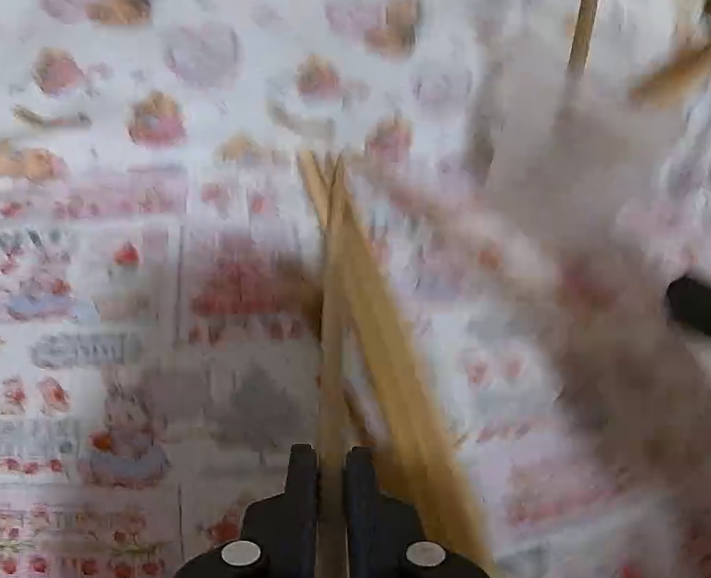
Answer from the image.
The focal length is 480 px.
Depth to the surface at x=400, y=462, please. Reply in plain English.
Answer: Approximately 0.147 m.
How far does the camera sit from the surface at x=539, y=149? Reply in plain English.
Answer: It's roughly 0.223 m from the lens.
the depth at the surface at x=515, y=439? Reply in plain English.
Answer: The depth is 0.169 m.
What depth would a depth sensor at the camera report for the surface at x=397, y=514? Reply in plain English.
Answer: The camera is 0.089 m from the surface at x=397, y=514.
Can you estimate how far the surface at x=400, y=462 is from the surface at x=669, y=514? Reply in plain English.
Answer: It's about 0.125 m.
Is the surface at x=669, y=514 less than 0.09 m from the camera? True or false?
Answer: false
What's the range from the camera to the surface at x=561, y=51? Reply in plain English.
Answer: 0.249 m or so.
